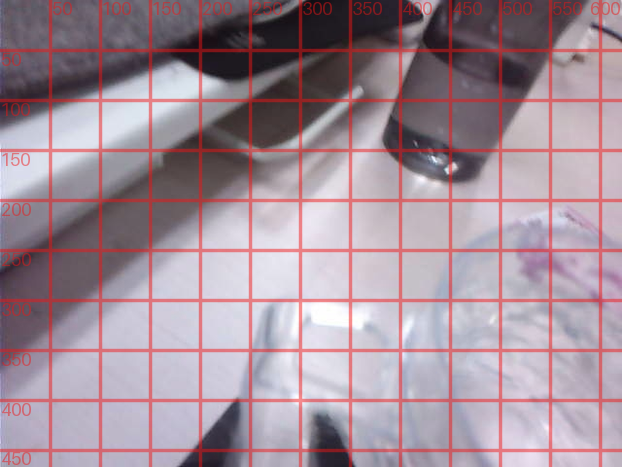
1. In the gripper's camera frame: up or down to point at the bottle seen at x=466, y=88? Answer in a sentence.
From the wrist cam's viewpoint, getting the tool on the bottle seen at x=466, y=88 means going up.
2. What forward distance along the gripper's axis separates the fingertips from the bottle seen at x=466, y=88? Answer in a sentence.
In the pointing direction, the distance still to close between the jaws and the bottle seen at x=466, y=88 is 18.8cm.
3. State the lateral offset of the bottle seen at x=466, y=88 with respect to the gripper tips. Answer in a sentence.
Seen from the wrist camera, the bottle seen at x=466, y=88 is offset from the fingertips by 8.9cm to the right.
